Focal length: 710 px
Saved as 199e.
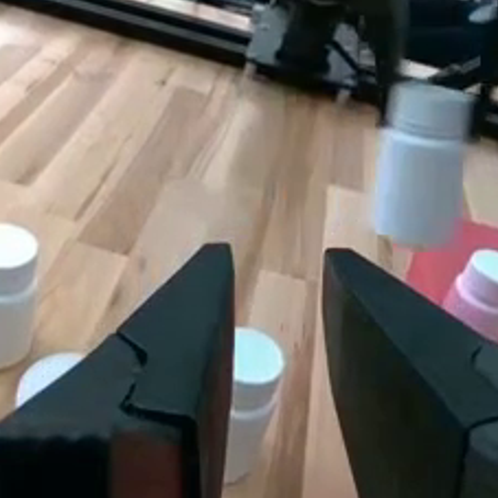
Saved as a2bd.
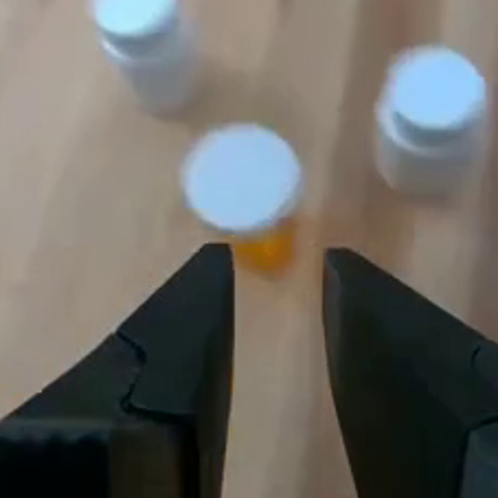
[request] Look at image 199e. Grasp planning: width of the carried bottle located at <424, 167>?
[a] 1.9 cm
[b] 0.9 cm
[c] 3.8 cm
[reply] [c]
